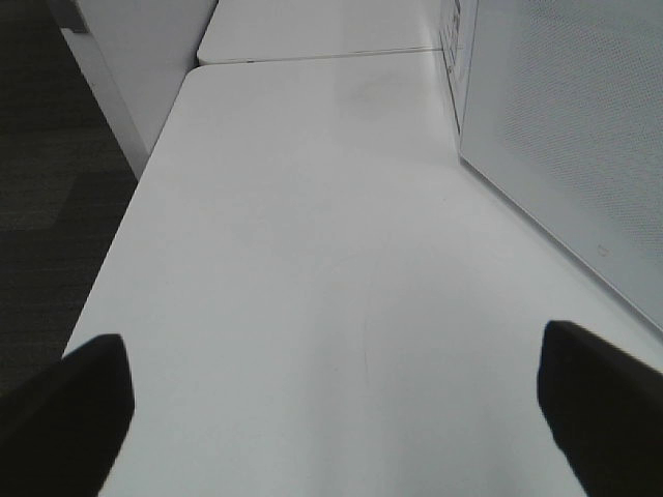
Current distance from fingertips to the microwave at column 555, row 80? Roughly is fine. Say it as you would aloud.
thirty-three centimetres
